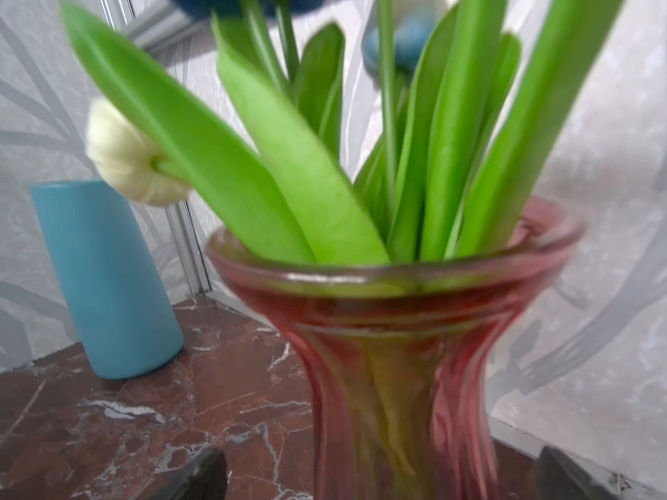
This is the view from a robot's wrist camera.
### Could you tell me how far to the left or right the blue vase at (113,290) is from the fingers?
29.7 centimeters left or so.

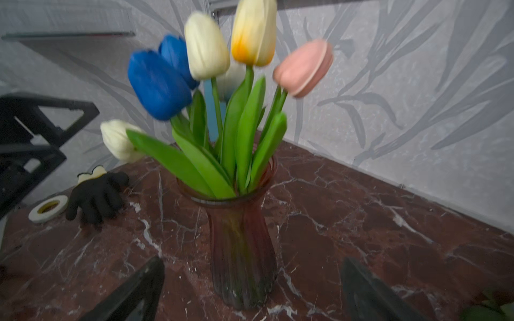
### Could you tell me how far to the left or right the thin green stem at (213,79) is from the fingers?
3.3 centimeters left or so.

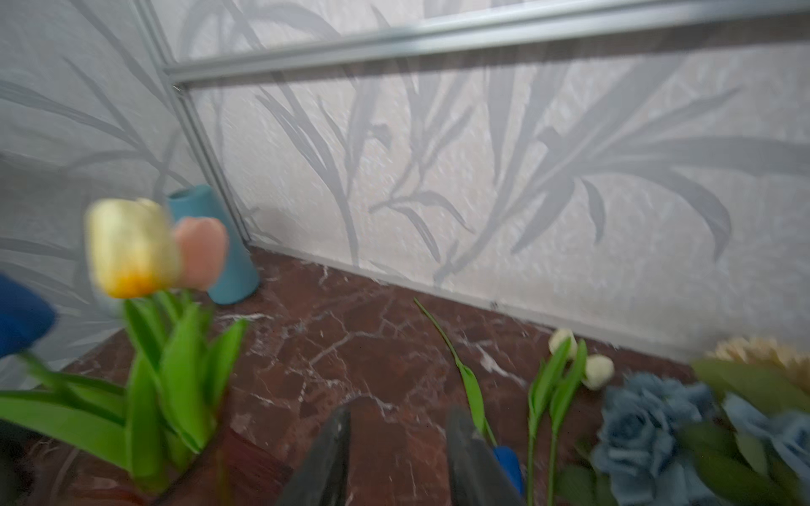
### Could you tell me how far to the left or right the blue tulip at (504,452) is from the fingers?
11.6 centimeters right or so.

